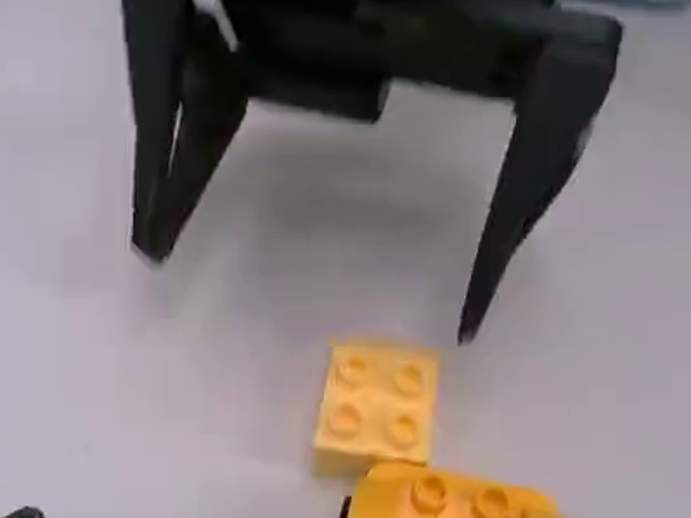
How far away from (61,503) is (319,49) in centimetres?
15.5

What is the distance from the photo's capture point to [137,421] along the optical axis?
206mm

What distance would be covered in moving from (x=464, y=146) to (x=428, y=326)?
0.101m

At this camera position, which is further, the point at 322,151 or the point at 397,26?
the point at 322,151

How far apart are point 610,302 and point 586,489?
76 mm

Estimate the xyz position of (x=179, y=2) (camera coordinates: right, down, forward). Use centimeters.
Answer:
(-4.6, -7.0, 19.2)

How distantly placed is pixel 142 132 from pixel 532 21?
11.1 centimetres

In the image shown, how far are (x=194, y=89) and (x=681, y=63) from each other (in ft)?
0.893

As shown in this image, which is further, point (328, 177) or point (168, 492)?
point (328, 177)

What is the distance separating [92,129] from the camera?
29.6cm

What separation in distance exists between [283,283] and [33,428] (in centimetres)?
9.2

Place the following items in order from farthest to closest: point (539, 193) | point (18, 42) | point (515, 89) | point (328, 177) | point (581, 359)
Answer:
point (18, 42) > point (328, 177) > point (581, 359) > point (515, 89) > point (539, 193)

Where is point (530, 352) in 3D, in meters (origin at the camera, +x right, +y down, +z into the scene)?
(0.064, 0.032, 0.229)

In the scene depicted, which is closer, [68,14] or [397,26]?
[397,26]

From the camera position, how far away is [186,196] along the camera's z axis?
0.215 m

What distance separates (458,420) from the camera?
0.690 feet

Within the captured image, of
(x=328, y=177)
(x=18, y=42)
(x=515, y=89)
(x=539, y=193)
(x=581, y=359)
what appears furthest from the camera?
(x=18, y=42)

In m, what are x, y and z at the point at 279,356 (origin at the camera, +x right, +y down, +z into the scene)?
(-0.022, 0.032, 0.224)

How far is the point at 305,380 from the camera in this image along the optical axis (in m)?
0.218

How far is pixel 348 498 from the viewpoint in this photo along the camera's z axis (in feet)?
0.605

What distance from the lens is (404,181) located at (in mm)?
283

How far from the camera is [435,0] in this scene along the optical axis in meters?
0.182

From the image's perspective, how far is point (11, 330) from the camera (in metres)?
0.227
